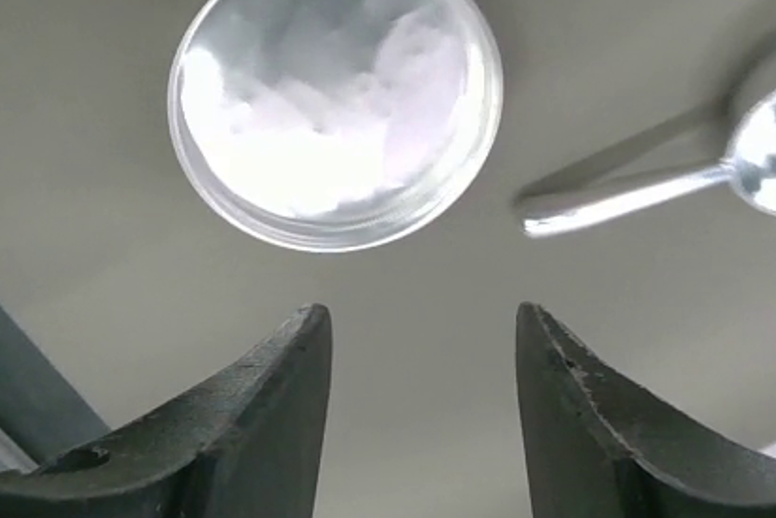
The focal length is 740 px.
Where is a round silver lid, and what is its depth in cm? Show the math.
Position in the image: (338, 80)
Endpoints: (168, 97), (501, 97)
Size in the image = 501 - 168 = 333 px
Real size ≈ 9.2 cm
Depth = focal length · real size / size in the image = 740 · 9.2 / 333 = 20.4 cm
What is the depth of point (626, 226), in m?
0.255
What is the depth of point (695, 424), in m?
0.090
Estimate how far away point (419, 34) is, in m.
0.201
